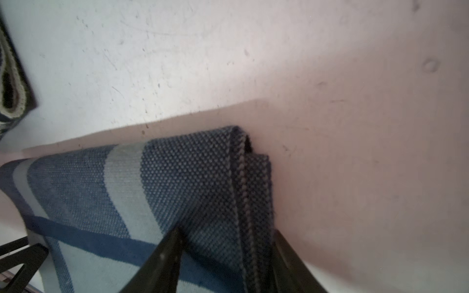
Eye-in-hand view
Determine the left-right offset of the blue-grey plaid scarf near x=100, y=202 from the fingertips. 90 millimeters to the left
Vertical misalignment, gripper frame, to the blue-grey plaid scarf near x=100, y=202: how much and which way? 4 millimeters up
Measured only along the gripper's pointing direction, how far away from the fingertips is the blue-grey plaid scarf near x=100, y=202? Approx. 23 millimeters
